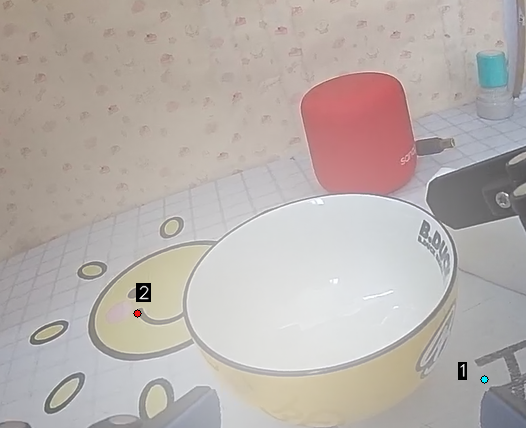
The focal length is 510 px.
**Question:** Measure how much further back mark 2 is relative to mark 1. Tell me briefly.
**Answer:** With mark 1 set to zero depth, mark 2 sits at 12.2 centimeters.

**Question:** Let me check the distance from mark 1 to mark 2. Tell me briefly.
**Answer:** Going straight from mark 1 to mark 2 covers 22.0 centimeters.

